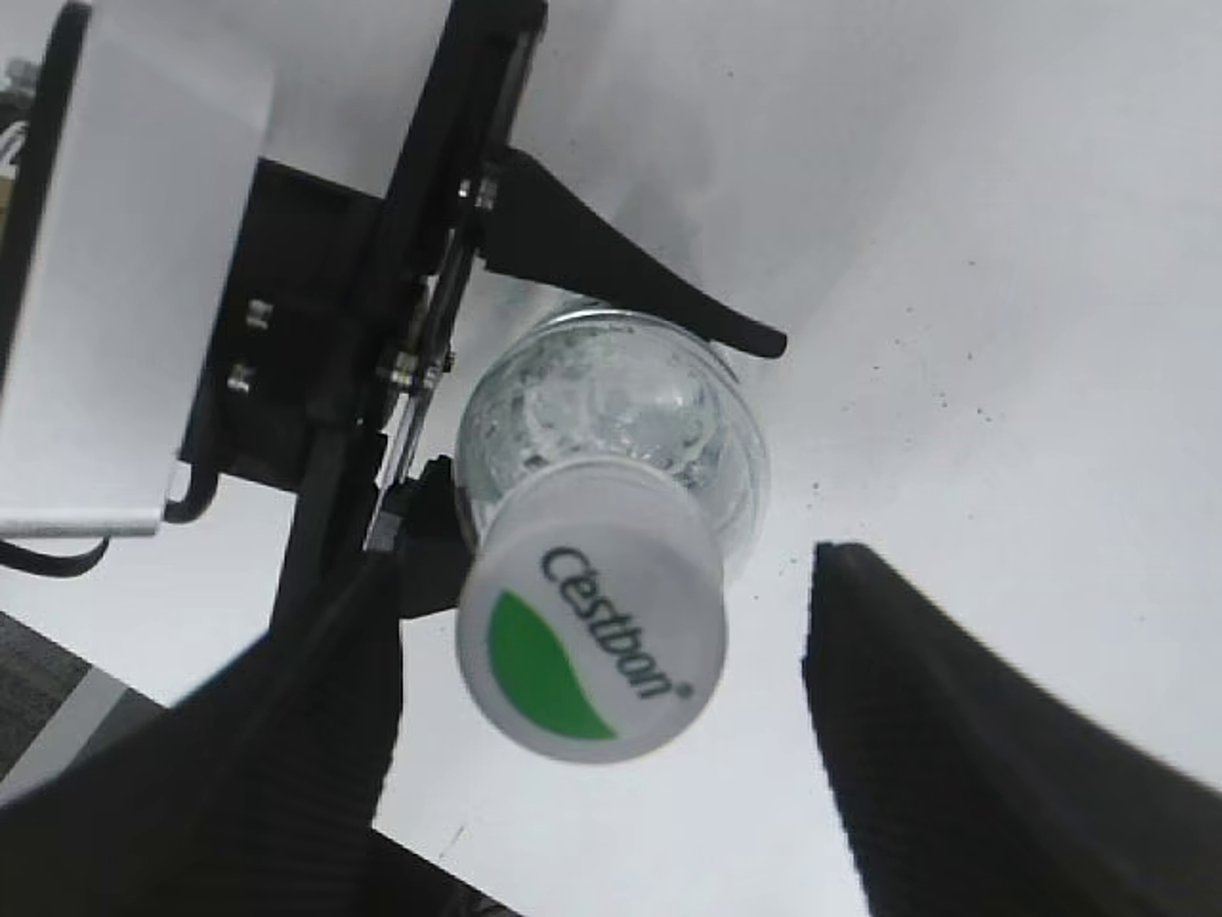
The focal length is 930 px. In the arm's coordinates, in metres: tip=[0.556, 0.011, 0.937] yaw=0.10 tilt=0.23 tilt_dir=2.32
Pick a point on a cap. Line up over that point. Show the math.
Cap: at (592, 606)
Where the gripper would land: (606, 620)
Gap right in the image ≈ 0.000 m
Gap up in the image ≈ 0.006 m
Image right, in the arm's axes = (cos(yaw), sin(yaw)) = (cos(0.10), sin(0.10)) = (0.995, 0.100)
Image up, in the arm's axes = (-sin(yaw), cos(yaw)) = (-0.100, 0.995)
Move = gap right × image right + gap up × image up = 0.000 × (0.995, 0.100) + 0.006 × (-0.100, 0.995) = (-0.001, 0.006) m
Goal = tip + move = (0.556, 0.011) + (-0.001, 0.006) = (0.555, 0.017) m
Length of the move = √((-0.001)² + 0.006²) = 0.006 m
Lined up before moving (within 0.02 m)? 0.006 < 0.02, so yes
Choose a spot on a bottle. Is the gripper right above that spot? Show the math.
Bottle: at (613, 459)
Where the gripper would land: (606, 620)
Gap right in the image ≈ 0.000 m
Gap up in the image ≈ 0.019 m
Image right, in the arm's axes = (cos(yaw), sin(yaw)) = (cos(0.10), sin(0.10)) = (0.995, 0.100)
Image up, in the arm's axes = (-sin(yaw), cos(yaw)) = (-0.100, 0.995)
Move = gap right × image right + gap up × image up = 0.000 × (0.995, 0.100) + 0.019 × (-0.100, 0.995) = (-0.002, 0.019) m
Goal = tip + move = (0.556, 0.011) + (-0.002, 0.019) = (0.554, 0.030) m
Length of the move = √((-0.002)² + 0.019²) = 0.019 m
Lined up (within 0.02 m)? 0.019 < 0.02, so yes
